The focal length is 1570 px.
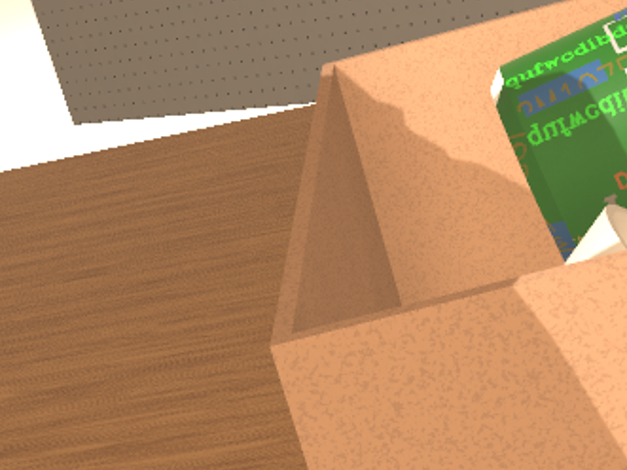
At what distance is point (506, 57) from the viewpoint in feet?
2.027

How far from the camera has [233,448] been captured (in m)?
2.721

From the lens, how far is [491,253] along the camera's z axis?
643 mm

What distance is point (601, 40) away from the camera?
527 millimetres

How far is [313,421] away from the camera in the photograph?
13.65 inches

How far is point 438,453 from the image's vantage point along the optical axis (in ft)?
1.141

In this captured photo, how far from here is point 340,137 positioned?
57.1 centimetres
